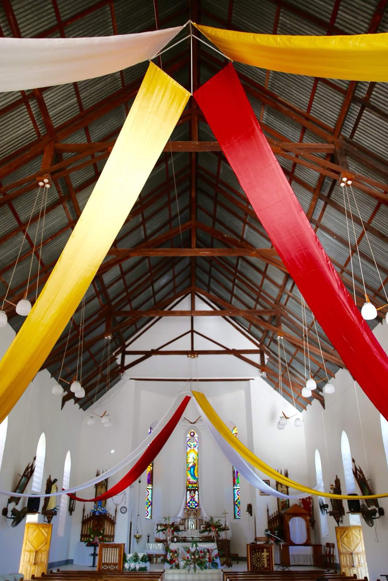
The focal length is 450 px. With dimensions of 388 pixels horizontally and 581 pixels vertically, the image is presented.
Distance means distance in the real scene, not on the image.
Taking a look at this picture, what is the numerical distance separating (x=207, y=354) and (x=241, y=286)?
3677 millimetres

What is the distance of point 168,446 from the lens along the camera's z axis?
17428 millimetres

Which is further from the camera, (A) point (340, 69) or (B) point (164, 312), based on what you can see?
(B) point (164, 312)

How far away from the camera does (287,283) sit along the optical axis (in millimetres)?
11849

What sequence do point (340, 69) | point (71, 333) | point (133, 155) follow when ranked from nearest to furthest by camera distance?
point (340, 69)
point (133, 155)
point (71, 333)

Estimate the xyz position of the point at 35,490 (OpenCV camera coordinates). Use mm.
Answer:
(-4455, 5628, 12381)

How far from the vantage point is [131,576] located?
9.08m

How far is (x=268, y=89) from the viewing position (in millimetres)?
7903

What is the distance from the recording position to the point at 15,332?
35.1 ft

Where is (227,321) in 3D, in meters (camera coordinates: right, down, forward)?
(1.31, 1.24, 17.47)

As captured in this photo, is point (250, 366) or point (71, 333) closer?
point (71, 333)

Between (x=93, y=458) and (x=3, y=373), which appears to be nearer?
(x=3, y=373)

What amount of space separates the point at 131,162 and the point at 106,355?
1233 centimetres

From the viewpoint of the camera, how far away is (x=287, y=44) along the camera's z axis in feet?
9.93

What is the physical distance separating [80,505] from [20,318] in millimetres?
8056

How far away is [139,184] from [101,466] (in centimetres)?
1437

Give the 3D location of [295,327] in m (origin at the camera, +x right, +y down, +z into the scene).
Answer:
(2.89, 1.05, 12.64)

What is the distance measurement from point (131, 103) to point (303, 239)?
6250 mm

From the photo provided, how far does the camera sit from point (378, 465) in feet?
33.3

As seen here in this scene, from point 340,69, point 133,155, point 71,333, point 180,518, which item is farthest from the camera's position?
point 180,518

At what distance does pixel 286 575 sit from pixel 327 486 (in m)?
5.03

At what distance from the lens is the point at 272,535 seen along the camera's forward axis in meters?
14.0

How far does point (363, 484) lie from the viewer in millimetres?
10353
